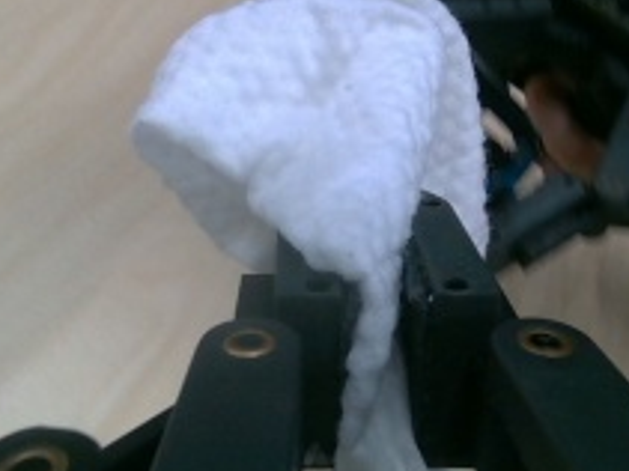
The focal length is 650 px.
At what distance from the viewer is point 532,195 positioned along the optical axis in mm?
167

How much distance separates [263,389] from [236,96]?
1.89 inches

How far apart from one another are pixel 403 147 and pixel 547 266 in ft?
0.980

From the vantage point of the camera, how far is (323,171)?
8.9cm

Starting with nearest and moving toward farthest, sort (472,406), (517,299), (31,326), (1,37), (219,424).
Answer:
1. (219,424)
2. (472,406)
3. (31,326)
4. (1,37)
5. (517,299)

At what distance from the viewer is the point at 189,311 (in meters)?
0.256

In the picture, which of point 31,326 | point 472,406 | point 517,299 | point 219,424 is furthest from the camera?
point 517,299

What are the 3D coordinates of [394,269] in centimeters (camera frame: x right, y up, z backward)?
(1.1, -0.4, -8.7)

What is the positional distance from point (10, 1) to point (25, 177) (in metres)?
0.115

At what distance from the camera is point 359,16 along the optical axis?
0.327 feet

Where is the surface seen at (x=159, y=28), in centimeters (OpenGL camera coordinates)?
(-8.6, 11.5, -35.0)

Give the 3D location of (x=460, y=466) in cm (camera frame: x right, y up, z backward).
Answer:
(1.8, -2.9, -8.3)

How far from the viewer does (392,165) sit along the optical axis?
0.289ft

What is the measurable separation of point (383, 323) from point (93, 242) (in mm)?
197

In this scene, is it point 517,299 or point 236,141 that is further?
point 517,299

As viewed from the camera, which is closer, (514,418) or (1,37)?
(514,418)

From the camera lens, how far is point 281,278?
83mm

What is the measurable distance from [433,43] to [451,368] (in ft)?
0.162

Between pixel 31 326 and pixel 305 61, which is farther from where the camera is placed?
pixel 31 326

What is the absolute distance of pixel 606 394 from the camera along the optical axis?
0.063 meters

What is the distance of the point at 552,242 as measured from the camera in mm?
170

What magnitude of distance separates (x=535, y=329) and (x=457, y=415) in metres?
0.015

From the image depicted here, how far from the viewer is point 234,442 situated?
57 mm
